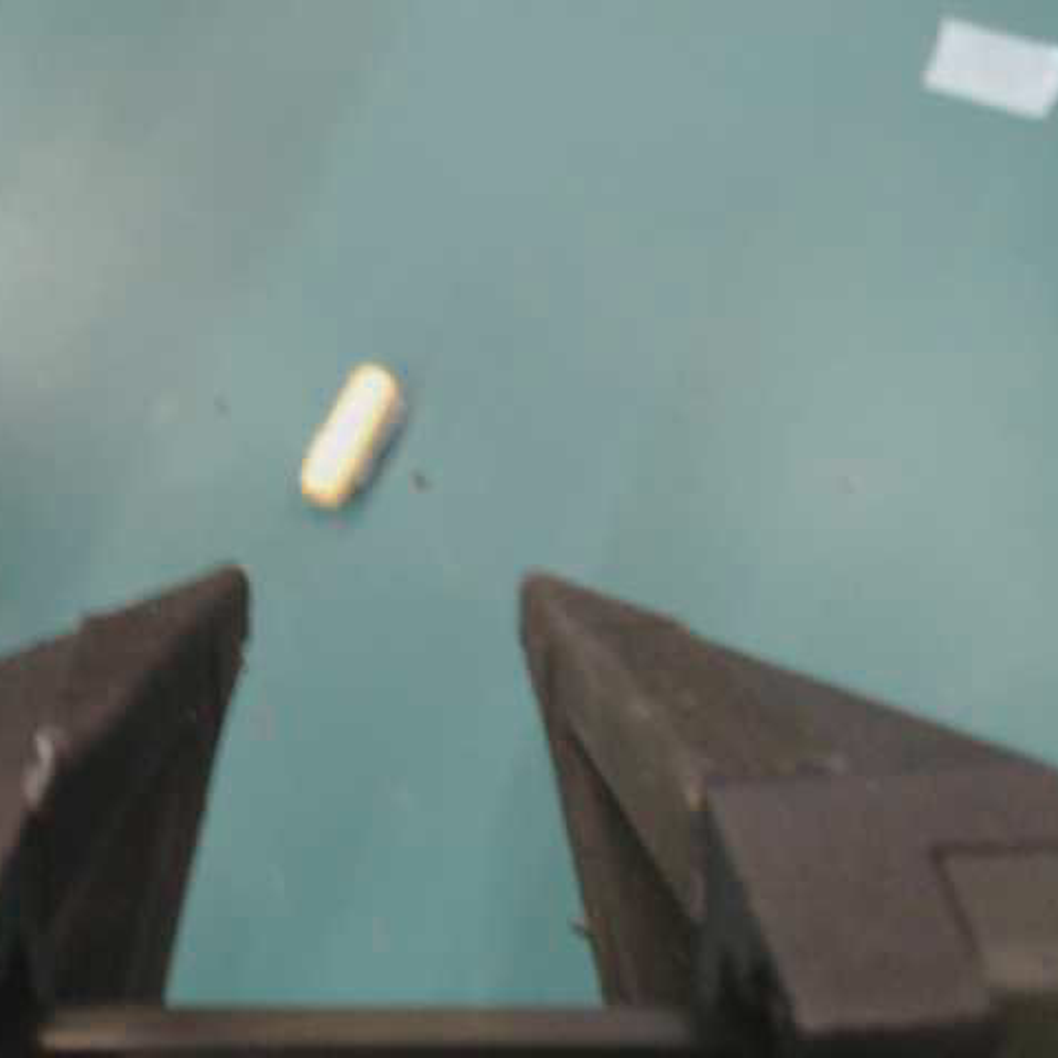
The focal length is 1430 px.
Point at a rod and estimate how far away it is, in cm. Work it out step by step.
Position in the image: (351, 435)
Opposite edges: (315, 508), (394, 370)
Apparent size = sqrt((394 - 315)^2 + (508 - 370)^2) = 159 px
True size: about 2.7 cm
Distance = focal length * true size / apparent size = 1430 * 2.7 / 159 = 24.3 cm
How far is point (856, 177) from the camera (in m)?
0.266
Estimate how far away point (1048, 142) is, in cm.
27.0
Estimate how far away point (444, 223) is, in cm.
25.9
